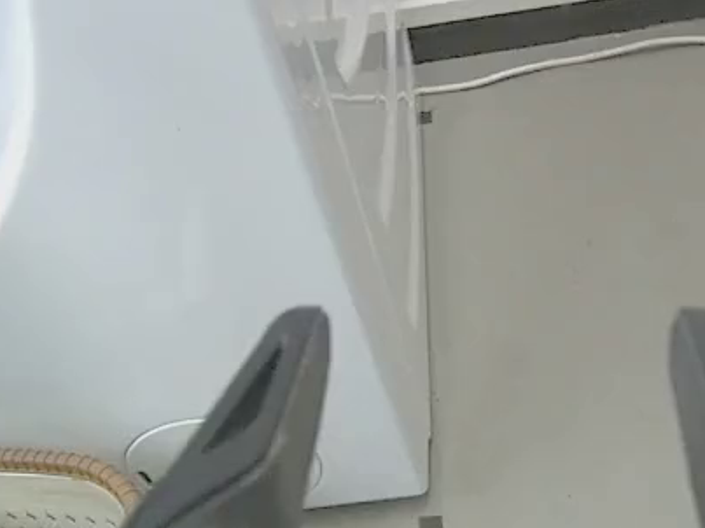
Input: Distance of the spot at (343,130) from the lens, in cm? Number only.
Output: 42.4
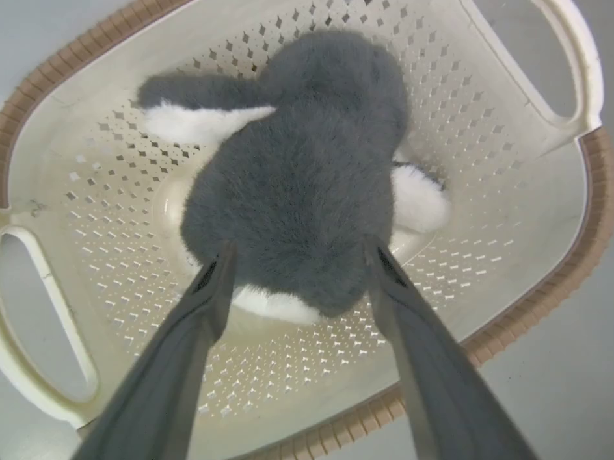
Input: Distance of the basket at (596,191) from the lens, in cm? Number only.
Output: 16.2
